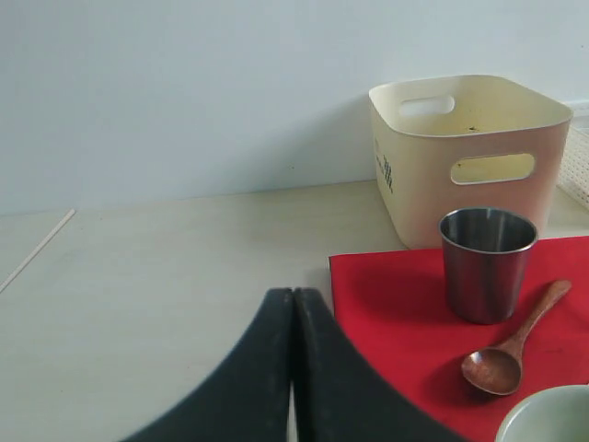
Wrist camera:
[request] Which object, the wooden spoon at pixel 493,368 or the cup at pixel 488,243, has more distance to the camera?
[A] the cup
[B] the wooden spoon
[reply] [A] the cup
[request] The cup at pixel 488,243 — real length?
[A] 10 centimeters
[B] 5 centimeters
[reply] [A] 10 centimeters
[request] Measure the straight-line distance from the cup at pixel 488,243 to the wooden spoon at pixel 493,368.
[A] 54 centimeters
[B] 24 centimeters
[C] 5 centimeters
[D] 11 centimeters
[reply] [D] 11 centimeters
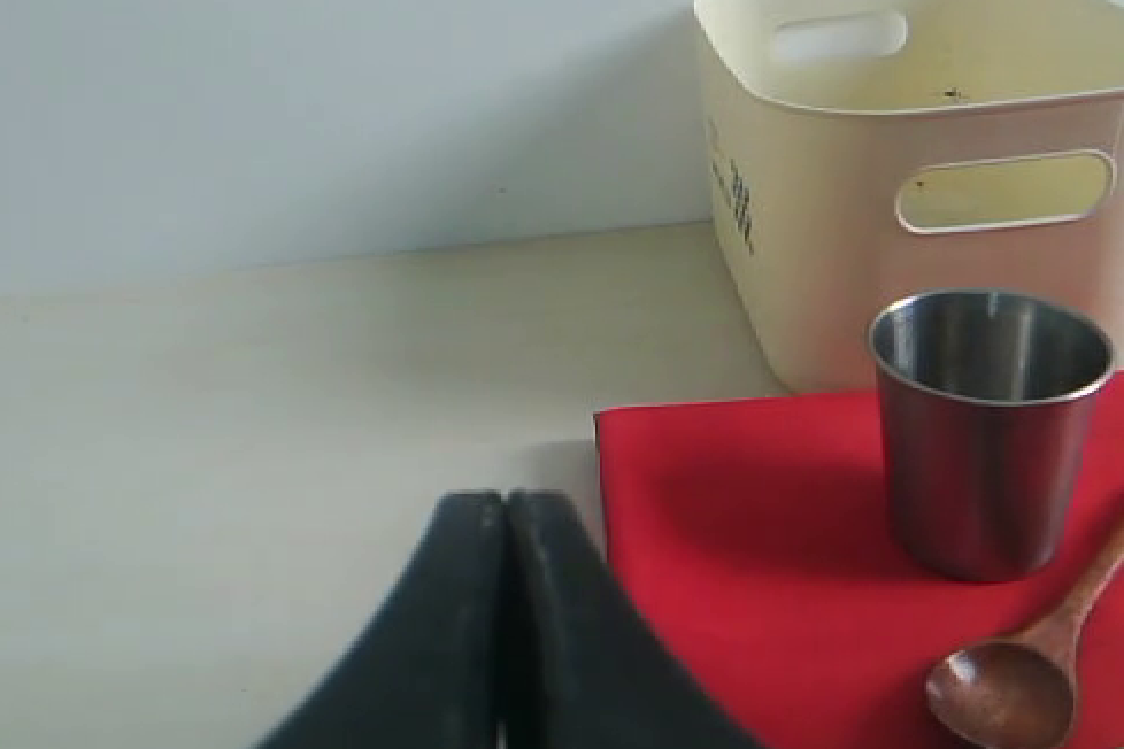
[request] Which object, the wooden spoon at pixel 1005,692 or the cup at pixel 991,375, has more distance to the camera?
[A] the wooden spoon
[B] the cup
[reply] [B] the cup
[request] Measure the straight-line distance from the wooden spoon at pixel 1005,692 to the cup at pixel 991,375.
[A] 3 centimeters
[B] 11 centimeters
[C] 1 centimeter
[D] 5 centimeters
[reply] [B] 11 centimeters
